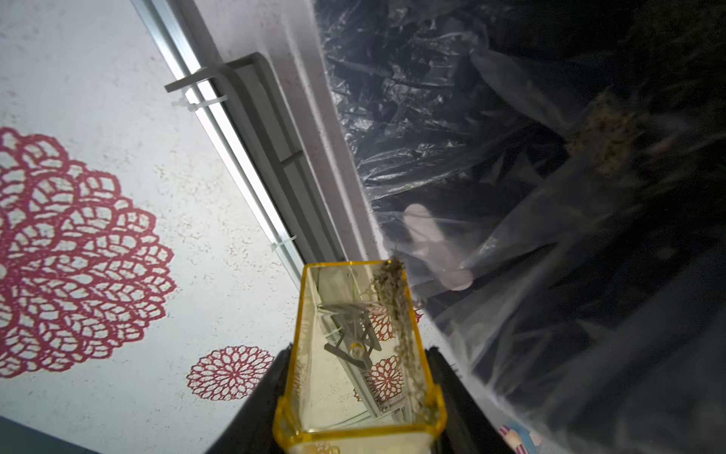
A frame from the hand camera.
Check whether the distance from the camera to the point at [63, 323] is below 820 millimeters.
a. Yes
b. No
a. Yes

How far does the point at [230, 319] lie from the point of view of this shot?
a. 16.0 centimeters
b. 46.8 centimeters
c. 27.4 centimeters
b. 46.8 centimeters

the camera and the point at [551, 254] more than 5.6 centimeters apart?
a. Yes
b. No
a. Yes

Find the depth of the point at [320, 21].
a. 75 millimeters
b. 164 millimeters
b. 164 millimeters

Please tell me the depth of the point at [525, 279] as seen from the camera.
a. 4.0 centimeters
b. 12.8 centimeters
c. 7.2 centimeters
b. 12.8 centimeters

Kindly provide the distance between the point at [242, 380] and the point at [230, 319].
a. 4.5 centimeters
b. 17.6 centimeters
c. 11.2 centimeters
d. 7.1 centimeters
b. 17.6 centimeters

